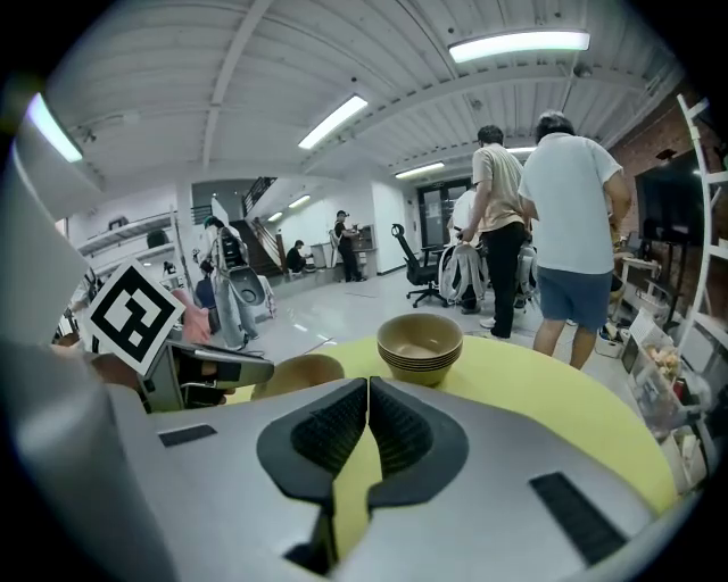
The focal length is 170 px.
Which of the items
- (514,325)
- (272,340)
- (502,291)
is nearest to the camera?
(502,291)

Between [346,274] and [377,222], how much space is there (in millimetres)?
1573

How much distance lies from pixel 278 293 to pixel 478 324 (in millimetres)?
3894

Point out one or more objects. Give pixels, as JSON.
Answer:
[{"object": "person", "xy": [575, 217]}]

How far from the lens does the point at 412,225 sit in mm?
5392

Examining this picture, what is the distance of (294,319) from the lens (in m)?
2.501

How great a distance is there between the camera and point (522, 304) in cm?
177.3

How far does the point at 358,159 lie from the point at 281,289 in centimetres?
364.5

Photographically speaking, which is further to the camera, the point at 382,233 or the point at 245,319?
the point at 382,233

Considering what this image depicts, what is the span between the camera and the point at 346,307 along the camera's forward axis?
2728 millimetres

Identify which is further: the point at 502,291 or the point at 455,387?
the point at 502,291

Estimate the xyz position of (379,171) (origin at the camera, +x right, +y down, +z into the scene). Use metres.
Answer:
(0.301, -3.272, 4.092)

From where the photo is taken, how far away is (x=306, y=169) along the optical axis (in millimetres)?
3276

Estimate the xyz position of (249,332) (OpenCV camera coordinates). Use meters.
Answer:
(-1.580, 0.535, 2.015)

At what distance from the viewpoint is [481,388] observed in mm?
218

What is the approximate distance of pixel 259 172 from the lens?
2.797 m

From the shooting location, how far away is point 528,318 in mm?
1571

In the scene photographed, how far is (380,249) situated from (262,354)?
3.663 m
